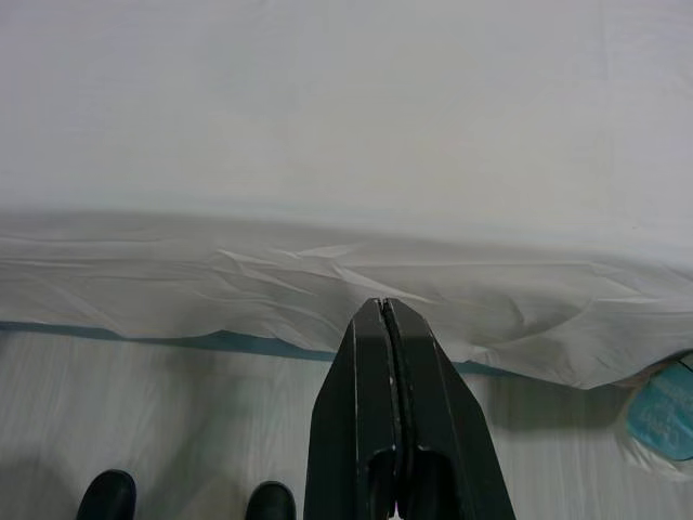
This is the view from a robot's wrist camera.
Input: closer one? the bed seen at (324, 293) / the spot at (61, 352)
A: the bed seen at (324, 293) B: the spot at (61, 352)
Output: A
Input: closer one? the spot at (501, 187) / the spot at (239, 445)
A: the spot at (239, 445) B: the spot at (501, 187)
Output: B
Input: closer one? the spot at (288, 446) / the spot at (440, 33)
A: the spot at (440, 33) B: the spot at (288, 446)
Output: A
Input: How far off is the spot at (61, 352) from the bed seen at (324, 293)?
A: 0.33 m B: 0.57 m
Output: B
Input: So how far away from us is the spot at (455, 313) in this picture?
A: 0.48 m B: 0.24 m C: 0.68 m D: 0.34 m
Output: D
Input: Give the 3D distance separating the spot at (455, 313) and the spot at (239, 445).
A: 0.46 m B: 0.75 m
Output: A
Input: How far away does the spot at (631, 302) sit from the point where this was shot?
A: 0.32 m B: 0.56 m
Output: A
